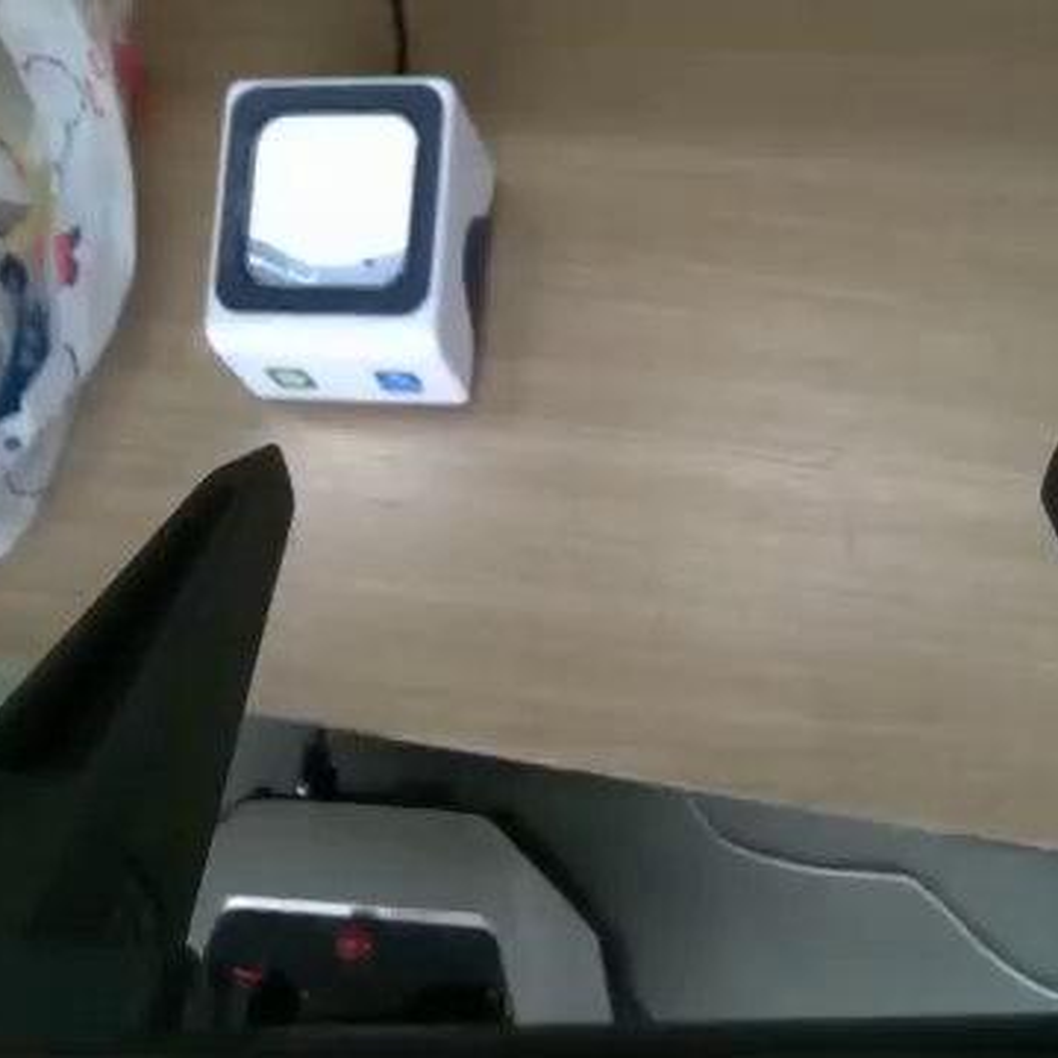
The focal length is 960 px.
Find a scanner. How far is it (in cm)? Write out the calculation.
Location: (342, 236)
Endpoints: (339, 400), (361, 78)
Size in pixels = sqrt((361 - 339)**2 + (400 - 78)**2) = 323 px
Physical size ~ 12.7 cm
Depth = focal length * physical size / size in pixels = 960 * 12.7 / 323 = 37.7 cm
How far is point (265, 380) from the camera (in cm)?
40.1
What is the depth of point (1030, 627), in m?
0.371
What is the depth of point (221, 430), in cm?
42.2
